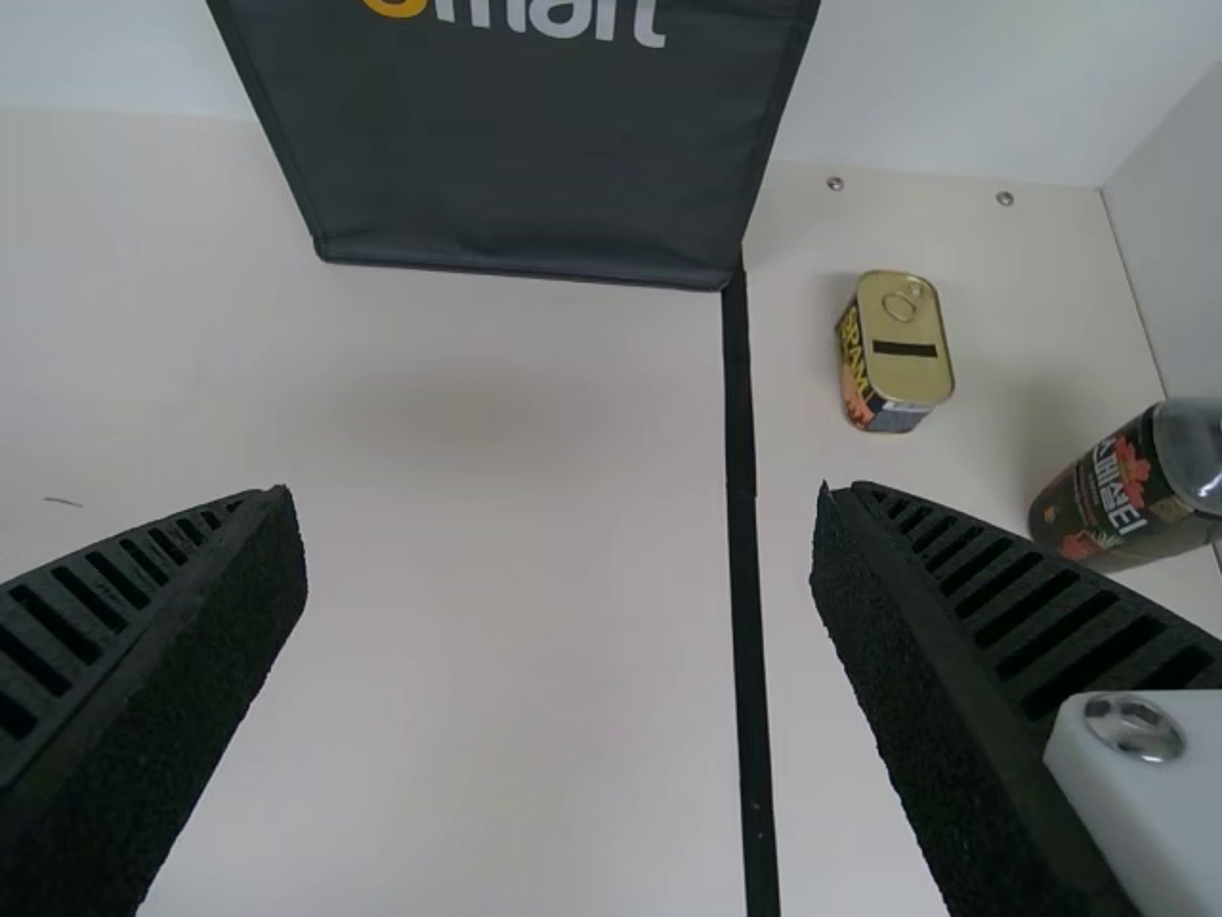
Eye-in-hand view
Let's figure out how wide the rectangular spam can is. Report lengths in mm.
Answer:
65 millimetres
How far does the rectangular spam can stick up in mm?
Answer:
46 millimetres
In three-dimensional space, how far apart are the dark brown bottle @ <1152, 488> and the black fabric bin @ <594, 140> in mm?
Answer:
352 millimetres
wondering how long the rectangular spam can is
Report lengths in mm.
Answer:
108 millimetres
